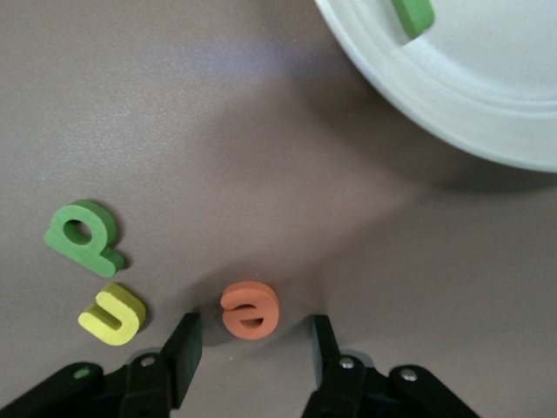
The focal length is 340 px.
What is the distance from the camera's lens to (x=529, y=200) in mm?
135

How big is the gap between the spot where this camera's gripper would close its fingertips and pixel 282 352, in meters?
0.01

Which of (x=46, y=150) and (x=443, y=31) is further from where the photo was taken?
(x=46, y=150)

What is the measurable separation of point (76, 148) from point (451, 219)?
6.15 inches

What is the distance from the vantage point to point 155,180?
138mm

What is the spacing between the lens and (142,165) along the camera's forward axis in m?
0.14

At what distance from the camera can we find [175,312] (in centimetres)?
15.4

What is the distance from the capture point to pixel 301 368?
161mm

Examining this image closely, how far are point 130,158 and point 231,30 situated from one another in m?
0.06

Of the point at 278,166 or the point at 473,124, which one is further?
the point at 278,166

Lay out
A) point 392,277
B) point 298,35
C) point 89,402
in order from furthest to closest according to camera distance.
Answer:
point 392,277 > point 298,35 > point 89,402

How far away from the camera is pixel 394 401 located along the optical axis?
10.2 centimetres

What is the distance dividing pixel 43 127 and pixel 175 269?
7.8 centimetres

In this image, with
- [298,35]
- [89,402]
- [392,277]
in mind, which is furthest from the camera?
[392,277]

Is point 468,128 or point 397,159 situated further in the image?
point 397,159

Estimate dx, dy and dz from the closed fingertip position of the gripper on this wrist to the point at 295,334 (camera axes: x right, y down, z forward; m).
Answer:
(0.018, -0.002, -0.008)

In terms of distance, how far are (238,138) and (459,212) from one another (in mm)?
95

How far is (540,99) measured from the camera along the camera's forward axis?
0.12 metres

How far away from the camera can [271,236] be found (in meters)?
0.14

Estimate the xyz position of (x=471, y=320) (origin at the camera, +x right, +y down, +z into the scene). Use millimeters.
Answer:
(86, 50, 151)

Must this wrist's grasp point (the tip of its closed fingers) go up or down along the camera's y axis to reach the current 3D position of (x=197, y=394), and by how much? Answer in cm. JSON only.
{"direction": "down", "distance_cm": 3.2}

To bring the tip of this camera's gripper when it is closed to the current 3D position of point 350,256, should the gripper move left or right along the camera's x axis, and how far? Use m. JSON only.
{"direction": "right", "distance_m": 0.041}

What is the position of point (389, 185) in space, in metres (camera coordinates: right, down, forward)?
(0.044, -0.010, 0.135)

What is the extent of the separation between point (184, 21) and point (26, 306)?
145 mm

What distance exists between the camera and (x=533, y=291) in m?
0.15

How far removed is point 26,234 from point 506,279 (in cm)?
21.1

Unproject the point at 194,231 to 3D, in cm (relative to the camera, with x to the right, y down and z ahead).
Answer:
(-3.7, 0.9, 14.4)
